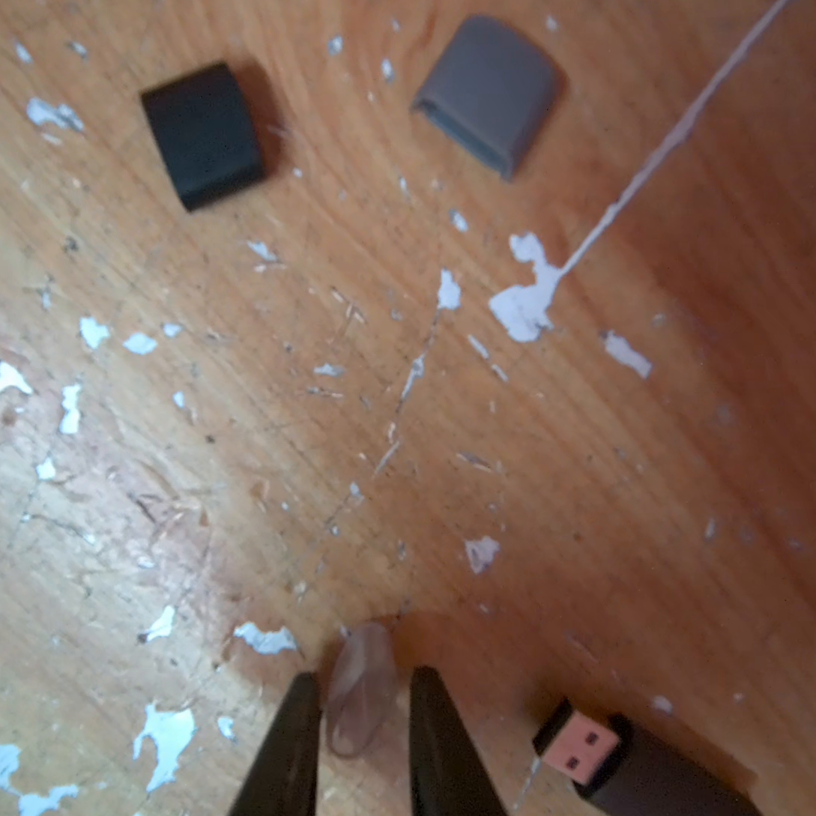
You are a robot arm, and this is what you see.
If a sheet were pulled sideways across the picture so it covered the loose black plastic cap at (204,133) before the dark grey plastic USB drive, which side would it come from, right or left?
Left.

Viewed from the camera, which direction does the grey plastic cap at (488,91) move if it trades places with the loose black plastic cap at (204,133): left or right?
Left.

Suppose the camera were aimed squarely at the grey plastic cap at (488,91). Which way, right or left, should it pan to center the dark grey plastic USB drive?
Right.

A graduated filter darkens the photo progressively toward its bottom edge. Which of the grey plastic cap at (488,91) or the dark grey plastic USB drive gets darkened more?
The dark grey plastic USB drive.

